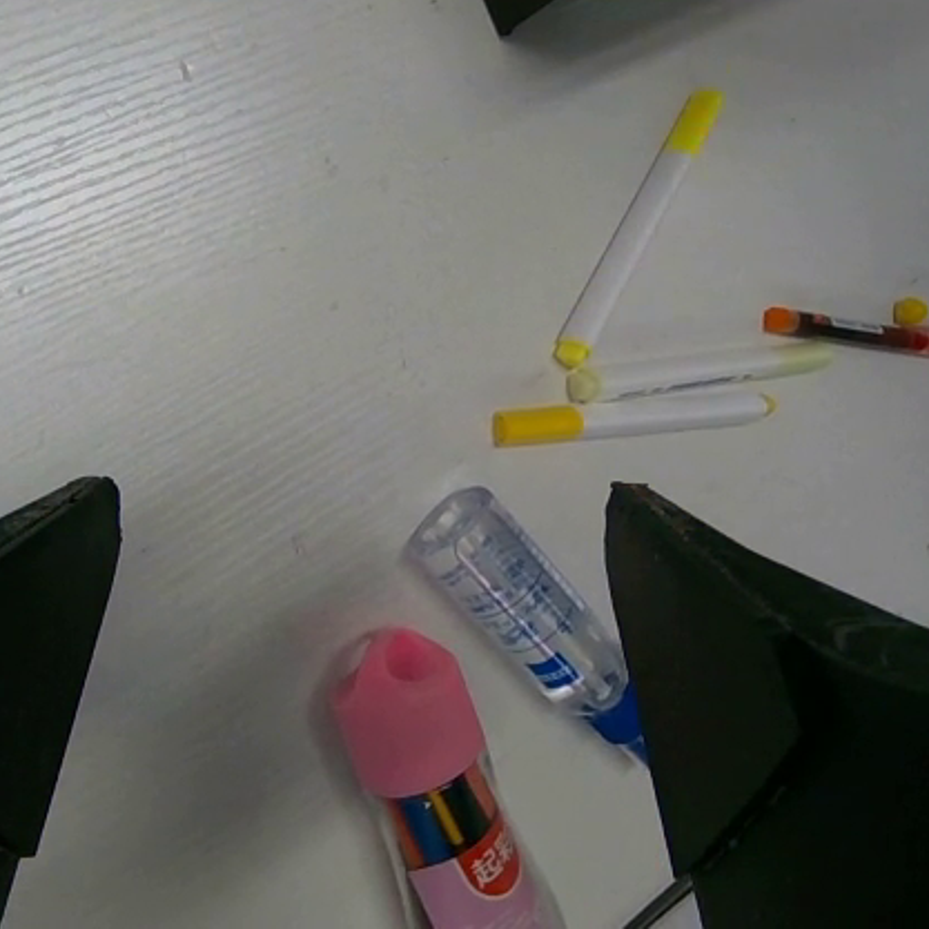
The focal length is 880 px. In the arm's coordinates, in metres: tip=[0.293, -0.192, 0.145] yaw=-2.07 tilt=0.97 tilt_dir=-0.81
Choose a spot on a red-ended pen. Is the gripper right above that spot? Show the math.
Red-ended pen: pixel (907, 333)
Where the gripper would land: (201, 464)
Gap right in the picture: about 0.303 m
Gap up in the picture: about 0.052 m
Picture right, in the arm's axes = (cos(yaw), sin(yaw)) = (cos(-2.07), sin(-2.07)) = (-0.479, -0.878)
Picture up, in the arm's axes = (-sin(yaw), cos(yaw)) = (0.878, -0.479)
Move = gap right * picture right + gap up * picture up = 0.303 * (-0.479, -0.878) + 0.052 * (0.878, -0.479) = (-0.099, -0.291) m
Goal = tip + move = (0.293, -0.192) + (-0.099, -0.291) = (0.194, -0.483) m
Length of the move = sqrt((-0.099)^2 + (-0.291)^2) = 0.307 m
Lined up (within 0.02 m)? 0.307 >= 0.02, so no
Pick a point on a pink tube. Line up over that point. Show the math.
Pink tube: pixel (428, 774)
Where the gripper would land: (201, 464)
Gap right in the picture: about 0.060 m
Gap up in the picture: about -0.091 m
Picture right, in the arm's axes = (cos(yaw), sin(yaw)) = (cos(-2.07), sin(-2.07)) = (-0.479, -0.878)
Picture up, in the arm's axes = (-sin(yaw), cos(yaw)) = (0.878, -0.479)
Move = gap right * picture right + gap up * picture up = 0.060 * (-0.479, -0.878) + (-0.091) * (0.878, -0.479) = (-0.109, -0.009) m
Goal = tip + move = (0.293, -0.192) + (-0.109, -0.009) = (0.184, -0.201) m
Length of the move = sqrt((-0.109)^2 + (-0.009)^2) = 0.109 m
Lined up before the move (within 0.02 m)? 0.109 >= 0.02, so no
